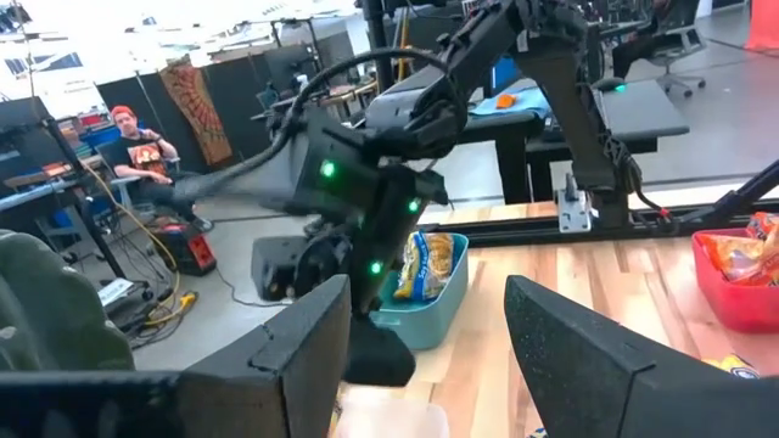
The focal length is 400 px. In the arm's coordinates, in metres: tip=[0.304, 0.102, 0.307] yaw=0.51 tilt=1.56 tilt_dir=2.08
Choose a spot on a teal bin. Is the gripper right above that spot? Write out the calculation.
Teal bin: pixel (418, 320)
Spot straight below the gripper: below the image
Gap right in the image ≈ -0.039 m
Gap up in the image ≈ 0.337 m
Image right, in the arm's axes = (cos(yaw), sin(yaw)) = (cos(0.51), sin(0.51)) = (0.873, 0.488)
Image up, in the arm's axes = (-sin(yaw), cos(yaw)) = (-0.488, 0.873)
Move = gap right * image right + gap up * image up = -0.039 * (0.873, 0.488) + 0.337 * (-0.488, 0.873) = (-0.199, 0.275) m
Target = tip + move = (0.304, 0.102) + (-0.199, 0.275) = (0.105, 0.377) m
Distance to move = sqrt((-0.199)^2 + 0.275^2) = 0.339 m
Lined up (within 0.02 m)? 0.339 >= 0.02, so no
